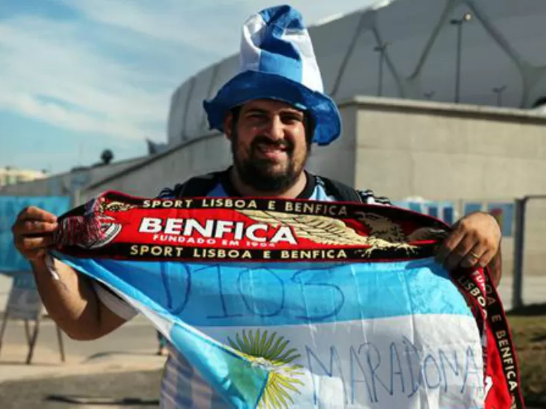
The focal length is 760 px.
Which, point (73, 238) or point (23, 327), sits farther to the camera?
point (23, 327)

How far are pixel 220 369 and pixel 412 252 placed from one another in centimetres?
77

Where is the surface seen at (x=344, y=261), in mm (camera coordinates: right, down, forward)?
(247, 195, 2598)

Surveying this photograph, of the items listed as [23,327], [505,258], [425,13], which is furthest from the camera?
[425,13]

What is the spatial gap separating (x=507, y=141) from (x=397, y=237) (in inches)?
919

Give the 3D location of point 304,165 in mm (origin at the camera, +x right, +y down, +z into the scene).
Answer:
(112, -141, 2711)

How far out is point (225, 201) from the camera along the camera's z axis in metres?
2.69

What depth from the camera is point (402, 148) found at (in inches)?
925

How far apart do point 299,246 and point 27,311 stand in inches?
332

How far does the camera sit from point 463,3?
68.3m

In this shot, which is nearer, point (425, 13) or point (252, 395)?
point (252, 395)

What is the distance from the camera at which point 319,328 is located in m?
2.53

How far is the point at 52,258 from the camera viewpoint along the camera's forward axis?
8.14ft

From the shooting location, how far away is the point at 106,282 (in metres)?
2.52

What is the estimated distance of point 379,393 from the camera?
250 centimetres

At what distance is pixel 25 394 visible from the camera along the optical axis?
770 centimetres

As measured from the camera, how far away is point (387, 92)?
74766mm

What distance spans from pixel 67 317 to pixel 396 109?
21.8 metres

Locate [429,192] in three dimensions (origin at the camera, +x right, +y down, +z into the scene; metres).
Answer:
(4.98, -0.37, 23.92)

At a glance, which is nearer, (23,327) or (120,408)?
(120,408)

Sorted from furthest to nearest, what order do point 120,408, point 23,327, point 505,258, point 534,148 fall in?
point 534,148, point 505,258, point 23,327, point 120,408

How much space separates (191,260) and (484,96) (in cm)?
6665

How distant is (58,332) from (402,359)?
813cm
